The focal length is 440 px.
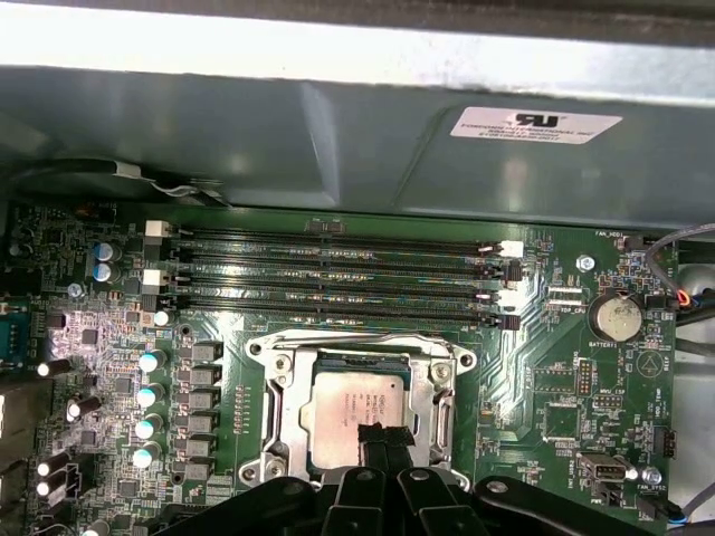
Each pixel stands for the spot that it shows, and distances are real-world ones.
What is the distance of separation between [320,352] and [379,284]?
4.0 centimetres

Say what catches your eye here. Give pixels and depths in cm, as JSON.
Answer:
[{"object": "coin battery", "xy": [615, 318], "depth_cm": 19.5}, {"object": "cpu cover", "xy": [292, 429], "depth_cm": 19.1}]

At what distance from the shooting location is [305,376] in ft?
0.628

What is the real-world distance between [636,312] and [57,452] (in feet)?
0.874

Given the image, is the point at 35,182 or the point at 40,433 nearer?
the point at 35,182

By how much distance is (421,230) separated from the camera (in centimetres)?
19.9

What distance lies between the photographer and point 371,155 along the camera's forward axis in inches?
4.61

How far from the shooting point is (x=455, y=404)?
0.199 metres

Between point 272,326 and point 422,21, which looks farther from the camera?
point 272,326

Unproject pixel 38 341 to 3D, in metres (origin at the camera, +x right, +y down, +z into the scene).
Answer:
(-0.144, 0.030, 0.197)

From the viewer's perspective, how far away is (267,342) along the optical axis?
7.74 inches

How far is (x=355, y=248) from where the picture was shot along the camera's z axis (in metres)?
0.198

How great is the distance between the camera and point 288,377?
0.195 meters

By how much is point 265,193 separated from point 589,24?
154 millimetres

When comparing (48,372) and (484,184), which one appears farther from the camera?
(48,372)

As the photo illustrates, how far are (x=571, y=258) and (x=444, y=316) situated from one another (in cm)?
6.5

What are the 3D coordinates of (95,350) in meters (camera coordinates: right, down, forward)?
(-0.118, 0.034, 0.197)

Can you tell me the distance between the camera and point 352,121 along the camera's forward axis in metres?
0.095
